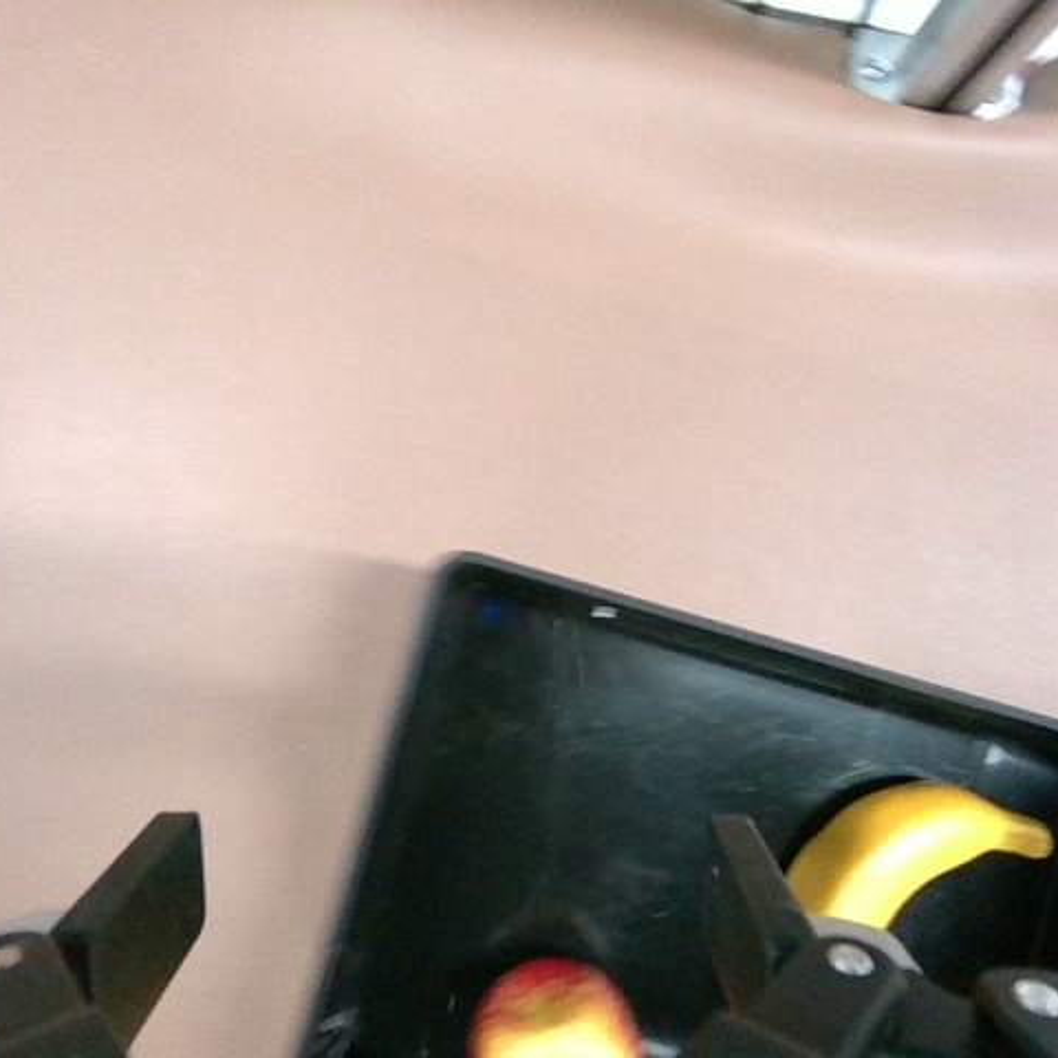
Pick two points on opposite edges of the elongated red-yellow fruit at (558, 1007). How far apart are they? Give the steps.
Real span: about 6.1 cm
Edges: (479, 1007), (627, 1007)
Span in pixels = 627 - 479 = 148 px
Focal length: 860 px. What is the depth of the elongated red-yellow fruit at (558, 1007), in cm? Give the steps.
Depth = focal length * real span / span in pixels = 860 * 6.1 / 148 = 35.4 cm
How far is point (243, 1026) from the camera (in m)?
0.391
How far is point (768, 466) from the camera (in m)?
0.404
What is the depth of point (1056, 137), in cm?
41.2
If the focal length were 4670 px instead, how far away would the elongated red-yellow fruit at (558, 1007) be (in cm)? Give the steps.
Depth = focal length * real span / span in pixels = 4670 * 6.1 / 148 = 192.5 cm
